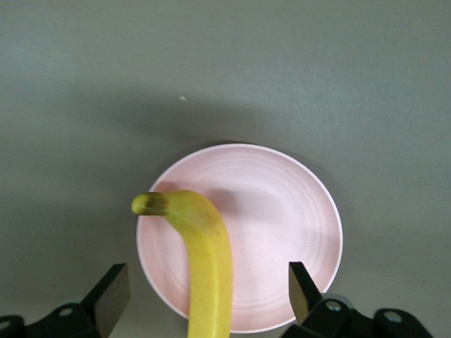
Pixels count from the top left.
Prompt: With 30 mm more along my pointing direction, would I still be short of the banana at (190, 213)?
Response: yes

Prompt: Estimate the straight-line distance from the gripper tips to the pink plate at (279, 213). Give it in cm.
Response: I estimate 12.4 cm.

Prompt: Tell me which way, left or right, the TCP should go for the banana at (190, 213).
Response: Left, that's it.

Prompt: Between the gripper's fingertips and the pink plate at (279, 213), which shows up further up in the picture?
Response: The pink plate at (279, 213) is further up in the picture.

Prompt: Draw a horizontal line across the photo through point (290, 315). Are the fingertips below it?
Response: No.

